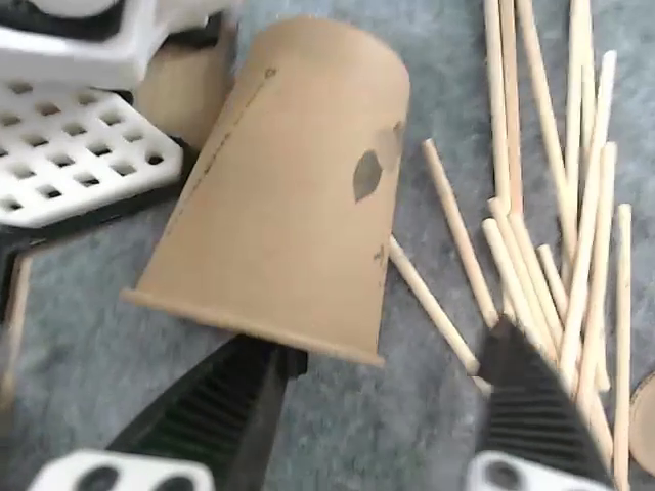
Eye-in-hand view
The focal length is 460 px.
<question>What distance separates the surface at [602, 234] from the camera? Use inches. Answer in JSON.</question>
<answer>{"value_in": 8.7}</answer>
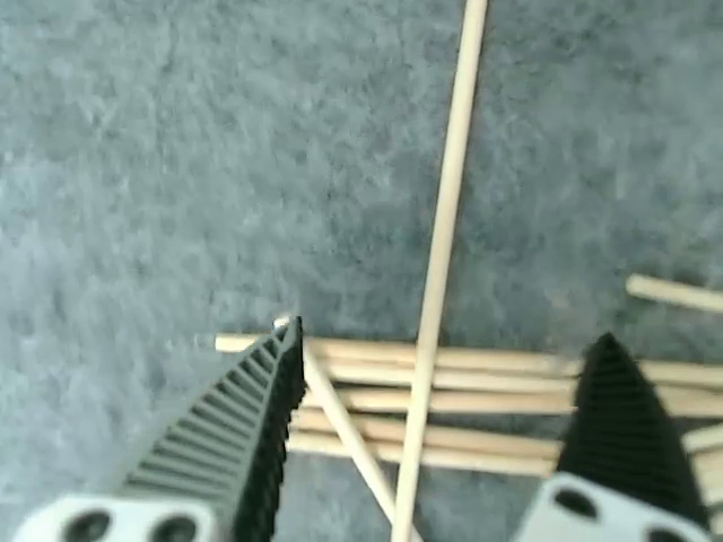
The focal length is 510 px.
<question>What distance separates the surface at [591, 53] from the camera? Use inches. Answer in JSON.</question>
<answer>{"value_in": 5.0}</answer>
